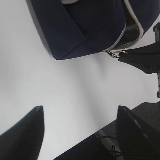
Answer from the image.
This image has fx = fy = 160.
<question>Vertical misalignment, gripper frame, to the bag at [84, 27]: how much and which way?
A: 4.7 centimetres up B: 4.7 centimetres down</question>
<answer>A</answer>
<question>What lateral offset do the fingertips have to make up to be aligned with the bag at [84, 27]? (in centimeters)</question>
<answer>1.3 centimetres to the right.</answer>
<question>Along the line the hand is pointing, how far ahead of the fingertips does the bag at [84, 27] lie?
A: 40.4 centimetres B: 19.6 centimetres C: 9.5 centimetres D: 4.6 centimetres</question>
<answer>B</answer>
